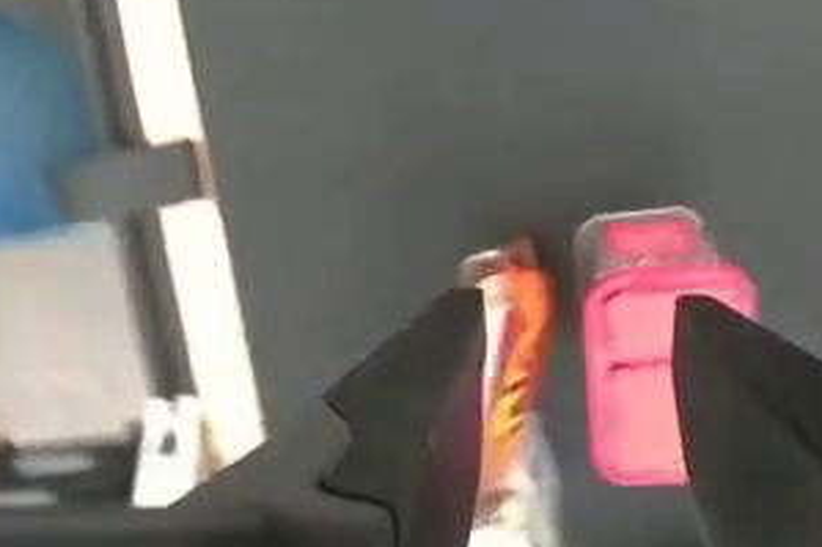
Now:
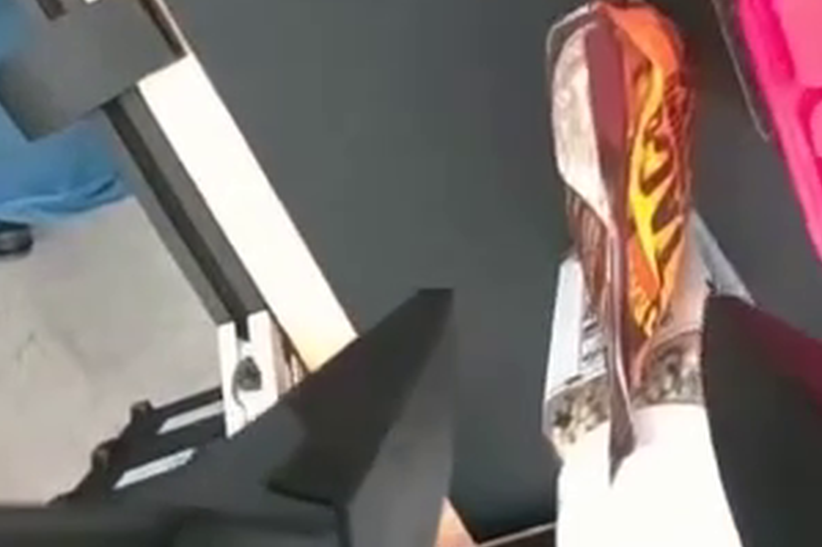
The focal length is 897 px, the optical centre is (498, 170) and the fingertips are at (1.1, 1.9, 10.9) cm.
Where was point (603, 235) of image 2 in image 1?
[483, 406]
